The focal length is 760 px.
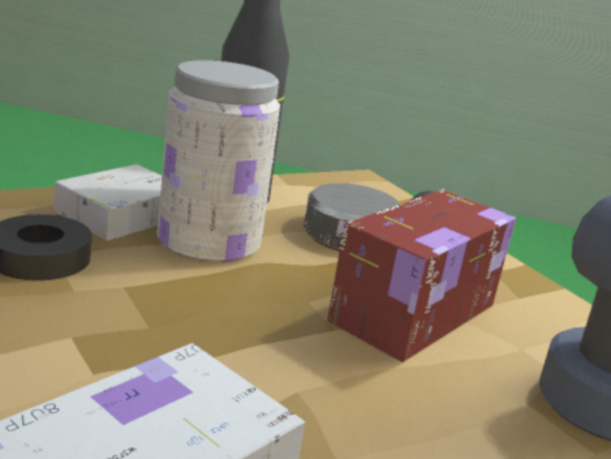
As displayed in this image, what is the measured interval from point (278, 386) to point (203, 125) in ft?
0.637

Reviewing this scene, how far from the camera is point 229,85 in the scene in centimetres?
52.6

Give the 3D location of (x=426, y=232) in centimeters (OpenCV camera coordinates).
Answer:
(8.0, 0.2, 50.1)

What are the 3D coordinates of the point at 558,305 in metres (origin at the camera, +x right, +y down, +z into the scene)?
(0.200, 0.060, 0.602)

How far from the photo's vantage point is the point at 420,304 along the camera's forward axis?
0.479 meters

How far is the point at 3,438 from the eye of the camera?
265 mm

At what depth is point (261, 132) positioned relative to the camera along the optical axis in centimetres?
54.9

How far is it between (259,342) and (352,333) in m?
0.065

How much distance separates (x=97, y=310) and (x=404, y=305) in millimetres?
198

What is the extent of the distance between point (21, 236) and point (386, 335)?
0.885 feet

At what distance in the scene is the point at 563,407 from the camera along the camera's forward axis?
17.91 inches

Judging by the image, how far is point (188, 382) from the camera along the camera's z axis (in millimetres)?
309

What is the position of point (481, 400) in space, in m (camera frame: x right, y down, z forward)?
(0.107, 0.104, 0.465)

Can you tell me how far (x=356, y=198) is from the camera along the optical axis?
0.657m

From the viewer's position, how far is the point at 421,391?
1.524 ft

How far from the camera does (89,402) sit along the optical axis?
11.38 inches
